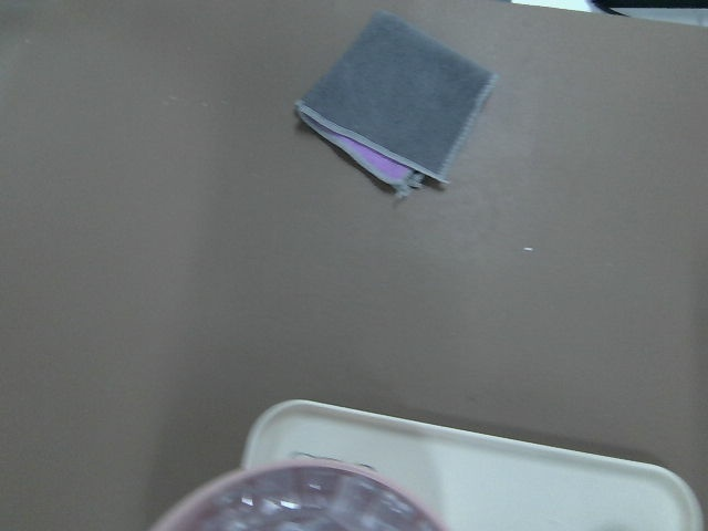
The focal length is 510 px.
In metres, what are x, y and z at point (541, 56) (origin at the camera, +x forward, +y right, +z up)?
(0.438, 0.159, 0.177)

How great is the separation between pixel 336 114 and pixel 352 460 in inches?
10.47

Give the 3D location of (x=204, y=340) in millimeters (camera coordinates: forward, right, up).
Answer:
(383, -113, -57)

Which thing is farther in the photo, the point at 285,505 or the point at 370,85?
the point at 370,85

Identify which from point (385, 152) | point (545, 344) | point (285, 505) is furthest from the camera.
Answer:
point (385, 152)

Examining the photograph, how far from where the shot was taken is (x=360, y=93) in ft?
1.38

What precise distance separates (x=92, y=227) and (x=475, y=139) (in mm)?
315

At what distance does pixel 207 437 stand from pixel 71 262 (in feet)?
0.57

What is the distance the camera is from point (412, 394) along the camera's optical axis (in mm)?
372

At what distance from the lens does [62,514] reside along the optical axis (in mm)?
354

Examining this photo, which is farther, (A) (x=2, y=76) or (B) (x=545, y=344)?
(A) (x=2, y=76)

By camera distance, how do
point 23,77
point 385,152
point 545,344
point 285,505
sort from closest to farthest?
1. point 285,505
2. point 545,344
3. point 385,152
4. point 23,77

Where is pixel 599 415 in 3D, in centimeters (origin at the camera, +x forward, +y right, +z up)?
(36.7, 17.5, -10.9)

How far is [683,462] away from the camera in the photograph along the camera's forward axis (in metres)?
0.36

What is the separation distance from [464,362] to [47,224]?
34.2 cm

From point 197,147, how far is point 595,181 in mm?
324

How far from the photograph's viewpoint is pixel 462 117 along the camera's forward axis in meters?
0.41

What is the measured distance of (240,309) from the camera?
388 millimetres

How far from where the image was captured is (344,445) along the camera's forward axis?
1.186ft

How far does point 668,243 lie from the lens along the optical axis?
0.40m

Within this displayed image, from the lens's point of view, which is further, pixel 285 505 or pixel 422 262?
pixel 422 262

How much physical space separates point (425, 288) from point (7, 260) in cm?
32.6

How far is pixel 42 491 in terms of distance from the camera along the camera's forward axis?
358 mm
